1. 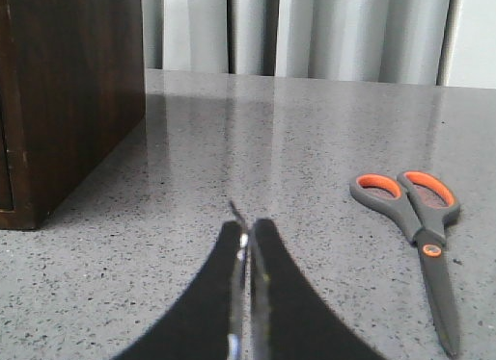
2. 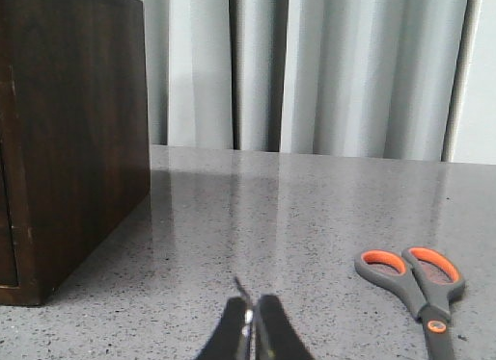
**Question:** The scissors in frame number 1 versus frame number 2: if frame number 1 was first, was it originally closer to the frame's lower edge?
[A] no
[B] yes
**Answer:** A

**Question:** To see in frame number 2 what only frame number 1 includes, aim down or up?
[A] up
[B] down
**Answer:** B

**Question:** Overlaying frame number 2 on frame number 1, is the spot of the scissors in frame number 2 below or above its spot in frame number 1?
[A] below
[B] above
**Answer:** A

